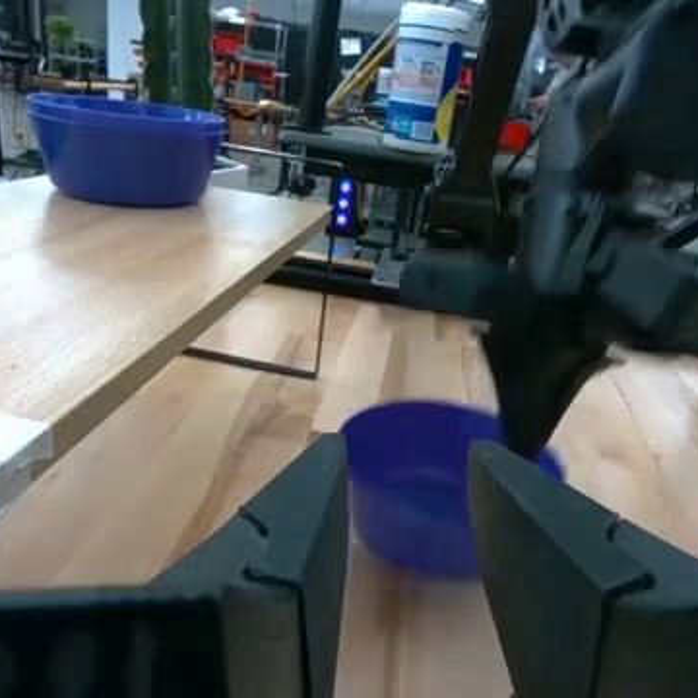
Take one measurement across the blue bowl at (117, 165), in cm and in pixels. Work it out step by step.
Physical span ≈ 10.3 cm
Edges: (43, 155), (209, 171)
Apparent span = √((209 − 43)² + (171 − 155)²) = 167 px
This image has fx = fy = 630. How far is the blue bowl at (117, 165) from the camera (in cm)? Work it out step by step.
Depth = focal length × physical span / apparent span = 630 × 10.3 / 167 = 38.9 cm
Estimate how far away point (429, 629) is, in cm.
29.4
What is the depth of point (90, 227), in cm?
34.3
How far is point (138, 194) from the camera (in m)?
0.398
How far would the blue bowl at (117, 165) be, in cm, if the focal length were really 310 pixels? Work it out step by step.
Depth = focal length × physical span / apparent span = 310 × 10.3 / 167 = 19.1 cm
